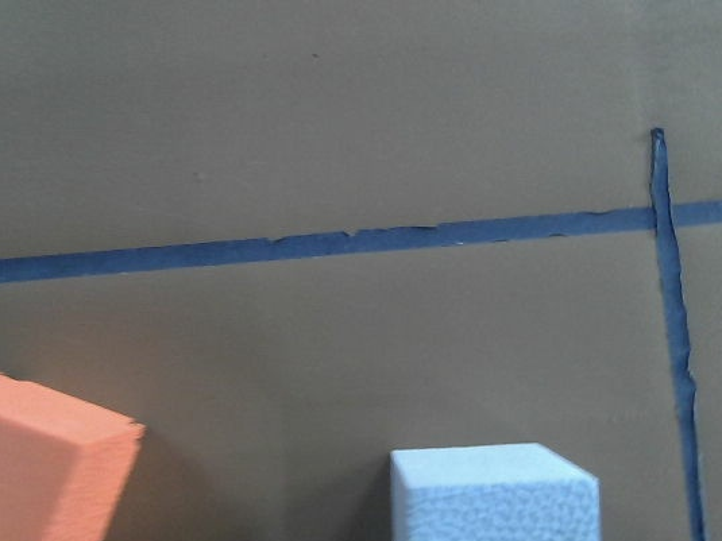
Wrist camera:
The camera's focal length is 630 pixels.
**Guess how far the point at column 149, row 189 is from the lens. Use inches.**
10.2

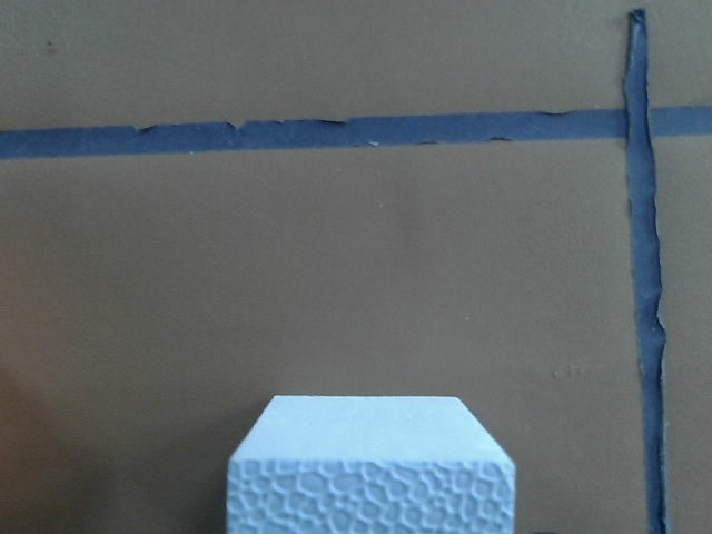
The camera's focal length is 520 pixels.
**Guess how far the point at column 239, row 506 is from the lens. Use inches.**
4.1

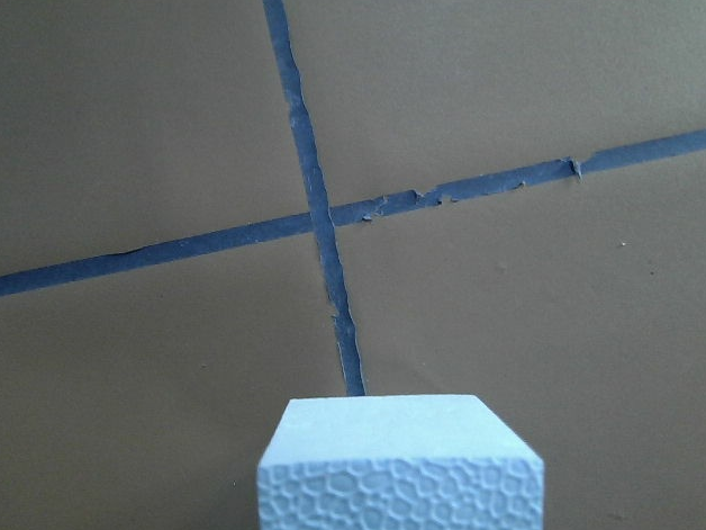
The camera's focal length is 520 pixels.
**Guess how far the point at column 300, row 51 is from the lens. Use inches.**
10.4

